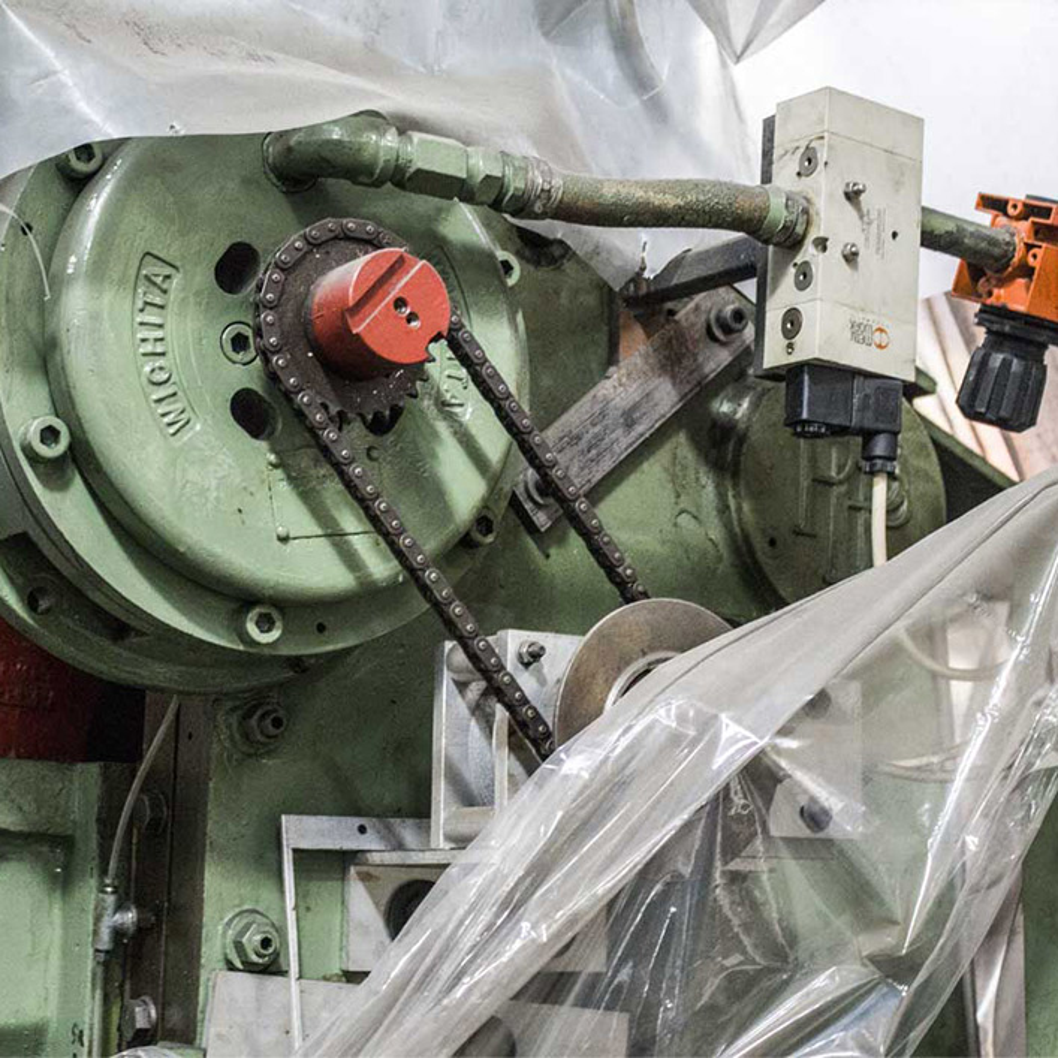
<question>Estimate how far from the lens the surface at column 202, row 584 is. Answer in feet. Number only.</question>
<answer>5.2</answer>
<question>Give the depth of the surface at column 213, row 831 relative to the camera. Answer in feet. Number only.</question>
<answer>5.4</answer>
<question>Tell me the distance between the red hub coupling at column 377, row 313 and the black electrical connector at column 847, row 409. Answer in feet. Number only.</question>
<answer>1.1</answer>
<question>Quick one: depth of the red hub coupling in feet? Number only.</question>
<answer>5.1</answer>
<question>Estimate how far from the lens the metal plate at column 627, row 656 is. Answer in feet. Number only.</question>
<answer>5.3</answer>
<question>At what distance from the camera does the surface at column 376, row 367 appear in feet? Number only.</question>
<answer>5.2</answer>
<question>Estimate the camera's range to the black electrical connector at column 847, row 409. Answer in feet. Number only.</question>
<answer>5.7</answer>
<question>how far away is the surface at column 368, row 59 from the camera in this shot
Answer in feet. Number only.</question>
<answer>5.4</answer>
